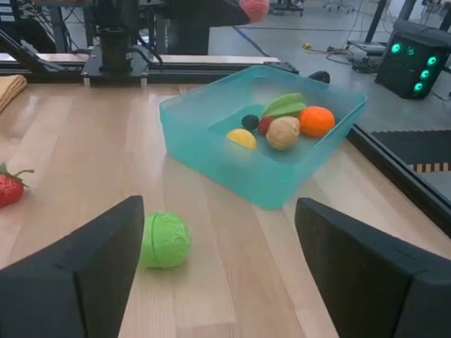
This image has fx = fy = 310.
Relative to the gripper, where exactly is the green ball: left/right, above/below, ahead/behind (centimetres)? Roughly is fine. Use signs: + is right and up and forward.
Answer:
(-3, -9, 12)
